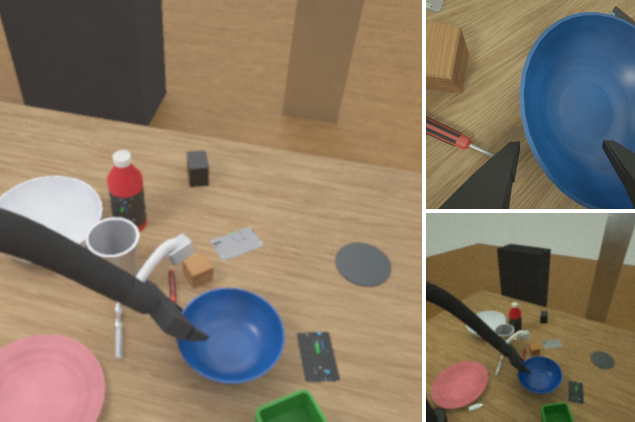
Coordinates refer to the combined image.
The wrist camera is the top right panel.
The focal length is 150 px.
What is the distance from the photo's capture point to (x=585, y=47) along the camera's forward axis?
15.6cm

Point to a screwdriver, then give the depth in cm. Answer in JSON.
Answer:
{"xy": [441, 131], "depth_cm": 11.9}

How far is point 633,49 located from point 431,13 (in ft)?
0.67

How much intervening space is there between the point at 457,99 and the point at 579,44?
13.0 centimetres

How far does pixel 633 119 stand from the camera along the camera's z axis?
0.537 ft

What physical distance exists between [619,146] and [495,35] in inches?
6.02

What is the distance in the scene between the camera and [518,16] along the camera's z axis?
0.17m

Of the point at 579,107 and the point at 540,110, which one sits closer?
the point at 540,110

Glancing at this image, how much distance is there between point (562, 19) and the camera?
0.396ft

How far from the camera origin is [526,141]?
5.63 inches

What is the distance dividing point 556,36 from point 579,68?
2.07 inches

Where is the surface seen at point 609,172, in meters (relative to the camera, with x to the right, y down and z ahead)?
(0.074, 0.064, 0.137)

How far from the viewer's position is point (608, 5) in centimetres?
20.6

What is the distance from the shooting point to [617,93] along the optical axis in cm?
17.2

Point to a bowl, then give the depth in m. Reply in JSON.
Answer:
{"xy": [595, 103], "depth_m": 0.165}

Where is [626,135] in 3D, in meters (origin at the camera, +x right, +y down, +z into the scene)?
(0.107, 0.034, 0.160)

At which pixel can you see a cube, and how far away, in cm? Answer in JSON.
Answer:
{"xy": [435, 55], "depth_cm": 10.0}

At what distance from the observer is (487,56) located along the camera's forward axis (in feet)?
0.49

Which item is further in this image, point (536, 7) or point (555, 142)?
point (536, 7)
